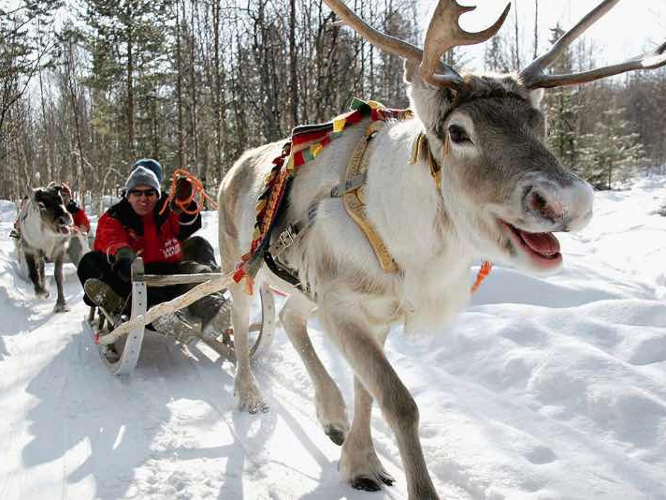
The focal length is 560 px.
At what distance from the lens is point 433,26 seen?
2.06m

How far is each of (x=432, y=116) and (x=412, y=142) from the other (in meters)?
0.28

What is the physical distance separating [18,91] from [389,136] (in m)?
17.8

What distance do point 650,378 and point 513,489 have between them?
137cm

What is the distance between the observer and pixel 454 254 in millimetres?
2327

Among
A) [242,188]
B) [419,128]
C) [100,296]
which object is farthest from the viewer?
[100,296]

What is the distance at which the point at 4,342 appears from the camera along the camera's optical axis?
5.22 meters

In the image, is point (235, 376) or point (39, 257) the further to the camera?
point (39, 257)

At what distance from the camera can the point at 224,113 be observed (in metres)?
24.6

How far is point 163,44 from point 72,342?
20482 millimetres

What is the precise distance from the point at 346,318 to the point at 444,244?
0.57 metres

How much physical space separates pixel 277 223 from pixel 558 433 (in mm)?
1900

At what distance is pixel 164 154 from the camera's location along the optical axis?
87.4 ft

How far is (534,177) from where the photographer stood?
1746 millimetres

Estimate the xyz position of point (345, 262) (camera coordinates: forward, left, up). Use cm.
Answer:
(255, -6, -6)

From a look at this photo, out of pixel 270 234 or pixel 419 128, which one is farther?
pixel 270 234

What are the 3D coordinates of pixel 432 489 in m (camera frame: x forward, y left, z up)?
(2.17, -0.39, -0.93)

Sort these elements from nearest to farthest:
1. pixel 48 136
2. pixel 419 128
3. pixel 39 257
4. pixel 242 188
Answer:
pixel 419 128 → pixel 242 188 → pixel 39 257 → pixel 48 136

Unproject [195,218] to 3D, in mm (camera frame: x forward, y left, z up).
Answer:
(5610, 1389, 318)

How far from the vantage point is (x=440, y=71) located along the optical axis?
213 centimetres

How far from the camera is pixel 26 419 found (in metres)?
3.49

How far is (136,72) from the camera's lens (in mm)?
24202
